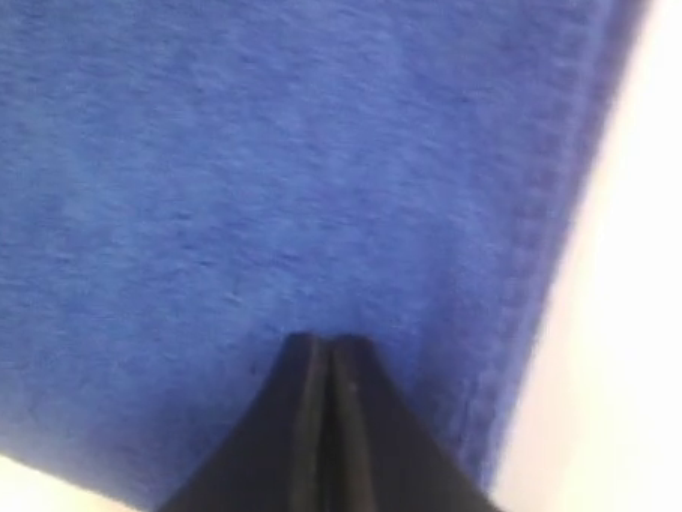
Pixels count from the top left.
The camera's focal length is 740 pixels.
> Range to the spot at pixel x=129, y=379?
The spot at pixel x=129, y=379 sits about 13.9 centimetres away.
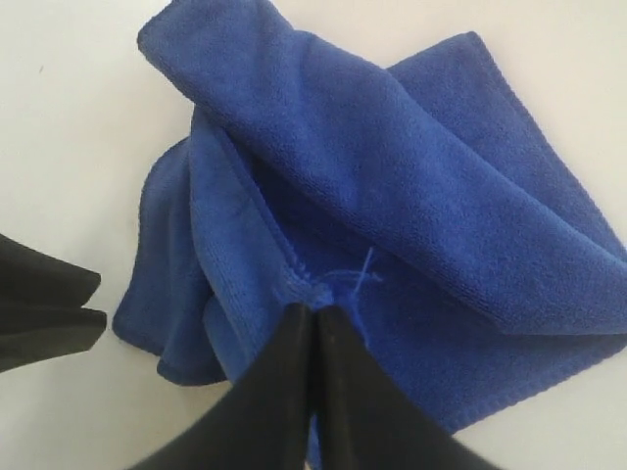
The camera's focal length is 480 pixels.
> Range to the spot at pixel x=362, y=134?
The spot at pixel x=362, y=134 sits about 22.4 centimetres away.
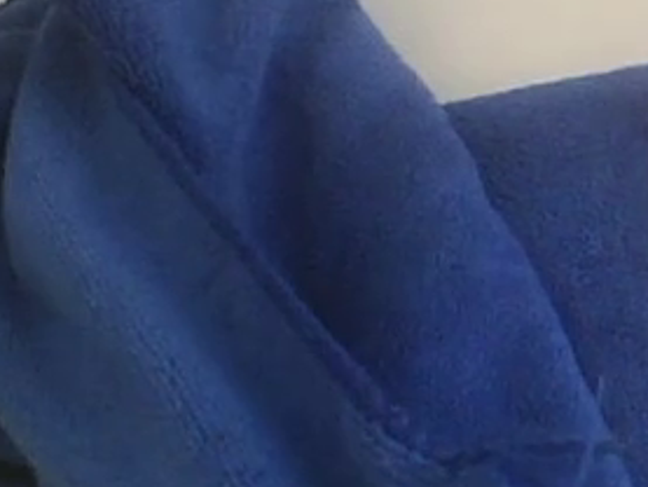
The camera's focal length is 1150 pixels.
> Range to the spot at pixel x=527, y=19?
The spot at pixel x=527, y=19 sits about 28.7 centimetres away.
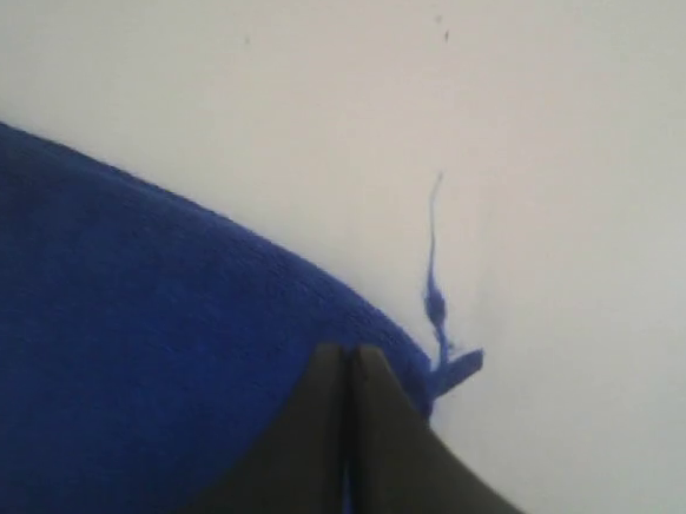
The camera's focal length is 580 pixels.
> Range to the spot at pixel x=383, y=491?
The spot at pixel x=383, y=491 sits about 7.0 centimetres away.
